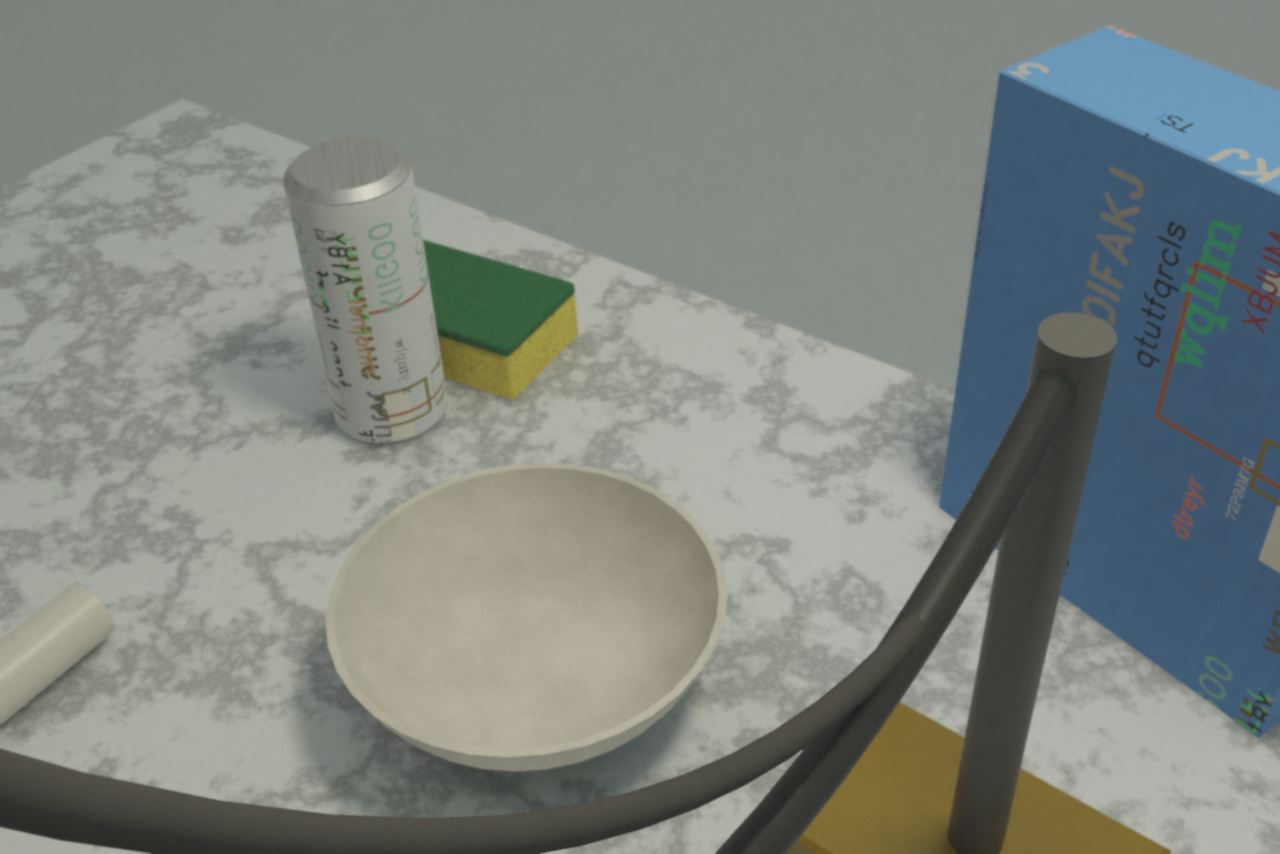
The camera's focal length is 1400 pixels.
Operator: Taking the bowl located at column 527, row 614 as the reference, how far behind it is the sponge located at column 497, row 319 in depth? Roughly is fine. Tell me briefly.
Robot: That's about 11 centimeters.
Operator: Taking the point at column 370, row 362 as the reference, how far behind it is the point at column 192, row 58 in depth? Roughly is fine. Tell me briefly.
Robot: That's about 187 centimeters.
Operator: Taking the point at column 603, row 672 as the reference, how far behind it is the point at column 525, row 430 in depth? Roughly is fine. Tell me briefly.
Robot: That's about 12 centimeters.
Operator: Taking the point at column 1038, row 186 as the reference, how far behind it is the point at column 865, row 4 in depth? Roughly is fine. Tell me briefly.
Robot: That's about 209 centimeters.
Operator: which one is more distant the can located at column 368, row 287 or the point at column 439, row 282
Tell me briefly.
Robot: The point at column 439, row 282 is more distant.
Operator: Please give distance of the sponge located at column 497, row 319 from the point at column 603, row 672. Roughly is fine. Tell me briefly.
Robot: 20 centimeters
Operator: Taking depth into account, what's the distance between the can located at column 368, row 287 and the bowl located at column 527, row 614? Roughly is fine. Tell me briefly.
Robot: It's about 15 centimeters.
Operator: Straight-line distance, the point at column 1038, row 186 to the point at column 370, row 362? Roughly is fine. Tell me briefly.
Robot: roughly 29 centimeters
